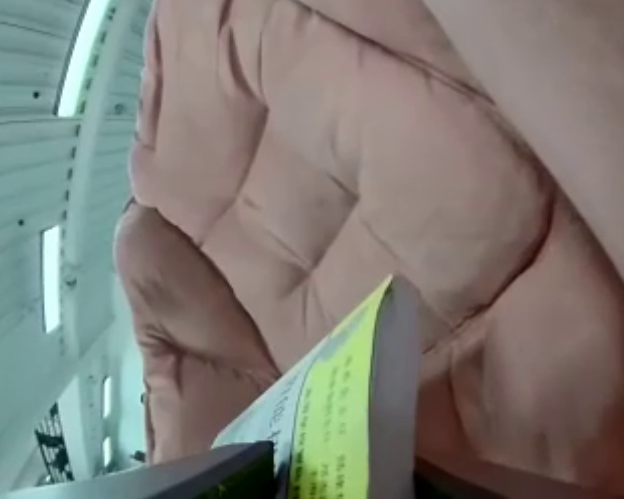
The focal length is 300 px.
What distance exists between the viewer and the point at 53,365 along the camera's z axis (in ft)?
11.042

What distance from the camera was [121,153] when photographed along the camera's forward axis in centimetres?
356.6

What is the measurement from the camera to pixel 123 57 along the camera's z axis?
8.845 ft

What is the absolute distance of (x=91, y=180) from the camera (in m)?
2.959

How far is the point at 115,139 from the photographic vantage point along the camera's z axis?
329.2 cm

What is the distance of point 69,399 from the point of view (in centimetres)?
369.5

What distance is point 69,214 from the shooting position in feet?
9.778

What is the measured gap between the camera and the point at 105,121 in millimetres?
2935

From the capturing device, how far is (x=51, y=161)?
2.416 m
